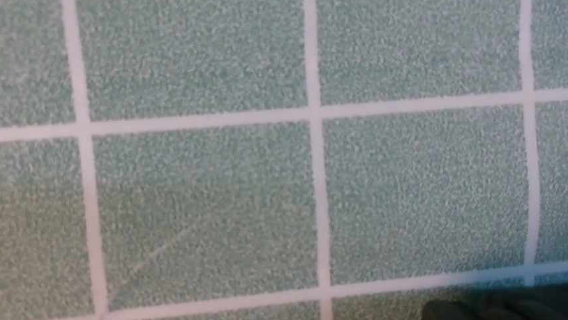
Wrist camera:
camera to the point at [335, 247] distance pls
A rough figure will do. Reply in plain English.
Depth: 127 millimetres.
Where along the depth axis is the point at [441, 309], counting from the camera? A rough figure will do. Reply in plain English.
Depth: 111 millimetres.
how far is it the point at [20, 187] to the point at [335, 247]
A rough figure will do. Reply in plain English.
Looks like 65 millimetres.
